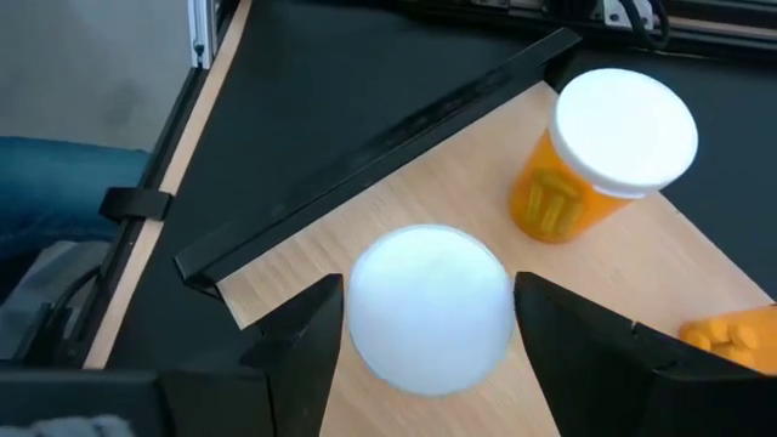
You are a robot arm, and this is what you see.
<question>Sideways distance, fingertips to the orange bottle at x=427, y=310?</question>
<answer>0.1 centimetres left</answer>
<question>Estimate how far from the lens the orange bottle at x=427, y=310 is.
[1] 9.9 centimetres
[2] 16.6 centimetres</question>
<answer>[1] 9.9 centimetres</answer>
